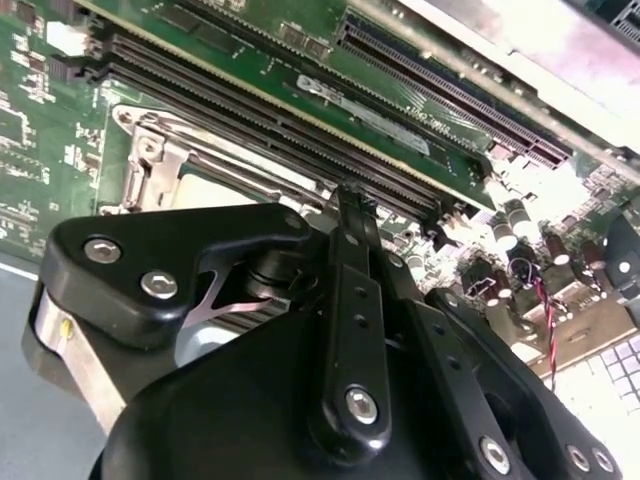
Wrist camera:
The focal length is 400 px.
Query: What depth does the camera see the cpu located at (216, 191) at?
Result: 16.2 centimeters
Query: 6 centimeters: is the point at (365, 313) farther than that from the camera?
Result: yes
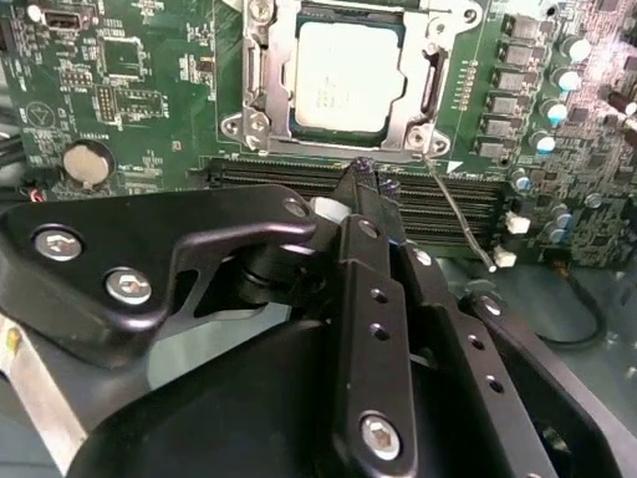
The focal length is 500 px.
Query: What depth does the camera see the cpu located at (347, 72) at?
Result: 19.7 centimeters
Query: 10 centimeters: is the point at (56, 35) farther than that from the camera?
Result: yes
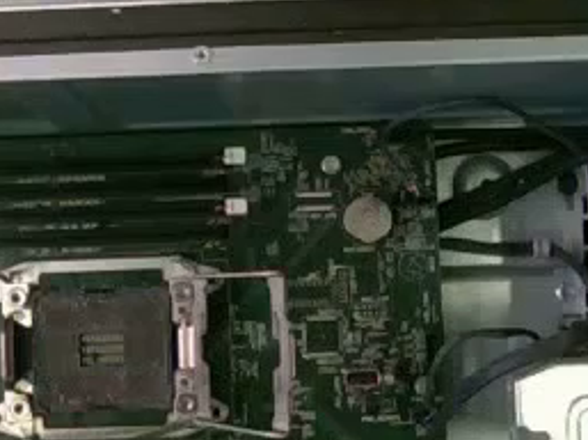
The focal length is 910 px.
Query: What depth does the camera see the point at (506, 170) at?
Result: 39.4 centimeters
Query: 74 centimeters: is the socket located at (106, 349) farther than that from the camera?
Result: no
